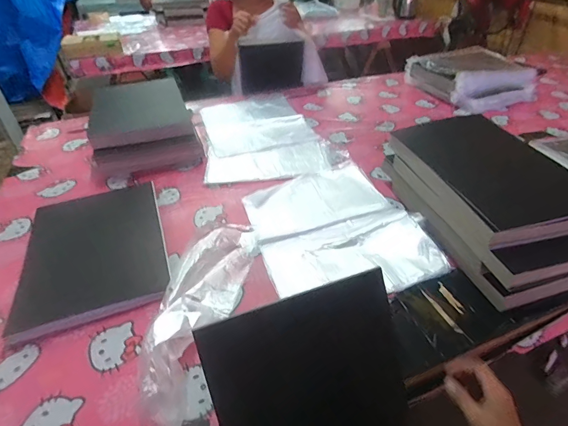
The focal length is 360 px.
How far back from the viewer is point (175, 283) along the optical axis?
2.167ft

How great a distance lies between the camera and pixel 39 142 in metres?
1.211

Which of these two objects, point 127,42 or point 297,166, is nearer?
point 297,166

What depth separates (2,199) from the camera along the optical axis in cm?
97.3

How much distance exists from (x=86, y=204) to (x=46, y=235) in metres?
0.118

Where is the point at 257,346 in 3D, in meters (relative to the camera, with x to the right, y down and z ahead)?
(-0.043, 0.225, 0.617)

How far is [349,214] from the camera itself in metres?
0.827

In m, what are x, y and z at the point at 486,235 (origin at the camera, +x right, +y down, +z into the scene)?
(0.329, 0.037, 0.561)

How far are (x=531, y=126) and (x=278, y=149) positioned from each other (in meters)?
0.959

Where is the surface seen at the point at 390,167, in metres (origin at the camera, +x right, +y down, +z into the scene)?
(0.262, -0.111, 0.872)

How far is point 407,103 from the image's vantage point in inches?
53.48

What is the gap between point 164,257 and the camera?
72.6 centimetres

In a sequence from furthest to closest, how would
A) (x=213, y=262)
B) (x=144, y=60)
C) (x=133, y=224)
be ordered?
1. (x=144, y=60)
2. (x=133, y=224)
3. (x=213, y=262)

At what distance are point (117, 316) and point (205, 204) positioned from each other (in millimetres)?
331

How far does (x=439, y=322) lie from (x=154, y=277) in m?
0.513

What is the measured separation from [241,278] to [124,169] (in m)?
0.563

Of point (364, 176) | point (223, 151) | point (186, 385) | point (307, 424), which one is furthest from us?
point (223, 151)

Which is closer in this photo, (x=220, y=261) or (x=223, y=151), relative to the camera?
(x=220, y=261)

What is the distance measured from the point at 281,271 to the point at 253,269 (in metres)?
0.056

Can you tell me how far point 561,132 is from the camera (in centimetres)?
115.0

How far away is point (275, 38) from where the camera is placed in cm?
135.0

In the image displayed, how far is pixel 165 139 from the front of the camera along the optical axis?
1103mm

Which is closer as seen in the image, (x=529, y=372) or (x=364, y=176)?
(x=364, y=176)
